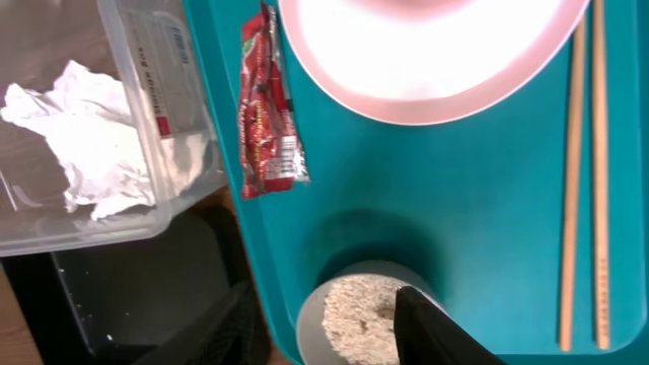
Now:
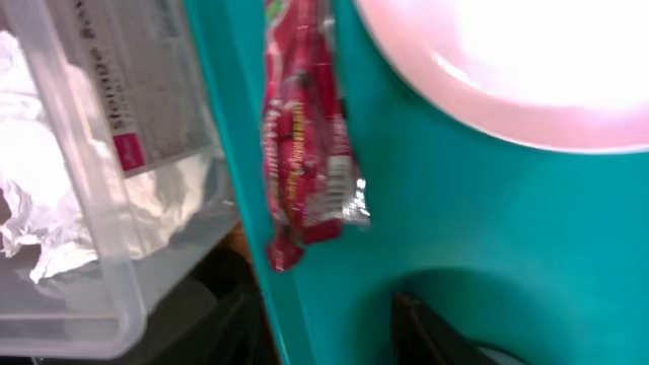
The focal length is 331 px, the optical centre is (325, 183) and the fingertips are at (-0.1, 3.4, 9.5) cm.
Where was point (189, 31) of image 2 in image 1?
[195, 60]
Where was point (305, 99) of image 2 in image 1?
[263, 99]
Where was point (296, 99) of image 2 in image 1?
[257, 99]
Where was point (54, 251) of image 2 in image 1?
[106, 201]
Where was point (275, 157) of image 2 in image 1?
[244, 132]
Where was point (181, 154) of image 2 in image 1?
[190, 132]
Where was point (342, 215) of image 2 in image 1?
[292, 175]
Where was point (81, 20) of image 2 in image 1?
[141, 57]
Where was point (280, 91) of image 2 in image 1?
[248, 94]
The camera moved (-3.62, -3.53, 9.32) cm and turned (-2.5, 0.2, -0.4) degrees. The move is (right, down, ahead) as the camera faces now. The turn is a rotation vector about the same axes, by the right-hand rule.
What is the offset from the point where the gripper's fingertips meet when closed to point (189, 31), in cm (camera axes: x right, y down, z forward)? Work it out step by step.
In image 1: (195, 60)
Lens distortion: small, but the point shifts too little to triangulate reliably
Depth ≈ 15.7 cm
Right of the camera = (x − centre x) × depth / focal length = (189 − 325) × 15.7 / 331 = -6.5 cm
Down from the camera = (y − centre y) × depth / focal length = (31 − 183) × 15.7 / 331 = -7.2 cm
Offset = (right, down, depth) − fingertips = (-6.5, -7.2, 15.7) − (-0.1, 3.4, 9.5) = (-6.4, -10.6, 6.2) cm
Would the fingertips close on that exact spot? no
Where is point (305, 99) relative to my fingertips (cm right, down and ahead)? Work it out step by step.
In image 1: (263, 99)
Lens distortion: small
Corrected for the turn = (263, 99) rotated by (2.5, -0.2, 0.4) degrees = (262, 83)
Disparity in x = 262 − 305 = -43 px
Pixels from centre = 262 − 325 = -63 px
Depth = (focal length × move right − pixels from centre × move ahead) / disparity = (331 × (-3.62) − (-63) × 9.32) / (-43) = (-1198.22 − (-587.16)) / (-43) = -611.06 / (-43) = 14.2 cm
Right of the camera = (x − centre x) × depth / focal length = (305 − 325) × 14.2 / 331 = -0.9 cm
Down from the camera = (y − centre y) × depth / focal length = (99 − 183) × 14.2 / 331 = -3.6 cm
Offset = (right, down, depth) − fingertips = (-0.9, -3.6, 14.2) − (-0.1, 3.4, 9.5) = (-0.8, -7.0, 4.7) cm
Would the fingertips close on that exact spot? no
